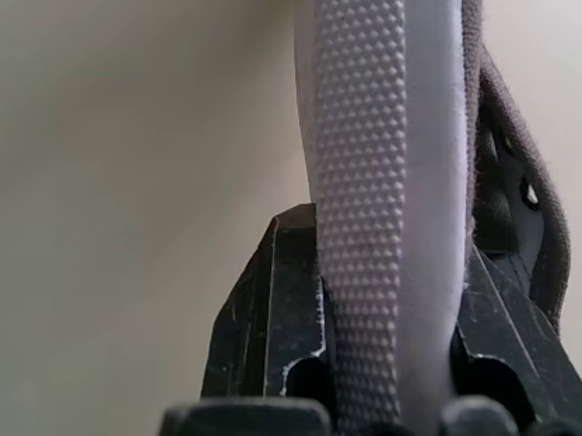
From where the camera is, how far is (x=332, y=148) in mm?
63

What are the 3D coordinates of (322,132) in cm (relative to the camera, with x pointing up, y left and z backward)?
(1.0, -0.4, -6.4)

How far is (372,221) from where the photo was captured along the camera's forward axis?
6.2cm

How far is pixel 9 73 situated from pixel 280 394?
0.085 meters

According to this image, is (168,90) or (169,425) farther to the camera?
(168,90)

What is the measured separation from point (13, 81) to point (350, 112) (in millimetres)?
77

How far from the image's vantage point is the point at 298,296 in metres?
0.065

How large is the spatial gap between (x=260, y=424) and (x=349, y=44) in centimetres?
4.3

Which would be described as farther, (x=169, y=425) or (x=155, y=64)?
(x=155, y=64)

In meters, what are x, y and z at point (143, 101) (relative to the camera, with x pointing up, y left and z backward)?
(0.025, 0.031, -0.118)

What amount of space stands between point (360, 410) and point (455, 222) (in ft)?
0.078

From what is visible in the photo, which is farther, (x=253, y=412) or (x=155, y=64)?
(x=155, y=64)

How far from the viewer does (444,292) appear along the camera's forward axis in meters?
0.062

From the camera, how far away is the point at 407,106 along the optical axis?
0.061 m

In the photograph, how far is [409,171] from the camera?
61 millimetres

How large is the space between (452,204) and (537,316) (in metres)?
0.019

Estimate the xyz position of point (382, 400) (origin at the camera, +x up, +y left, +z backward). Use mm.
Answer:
(-20, -10, -62)

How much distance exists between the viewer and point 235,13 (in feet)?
0.411

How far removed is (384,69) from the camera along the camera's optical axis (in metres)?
0.062

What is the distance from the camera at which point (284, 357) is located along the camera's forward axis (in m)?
0.059
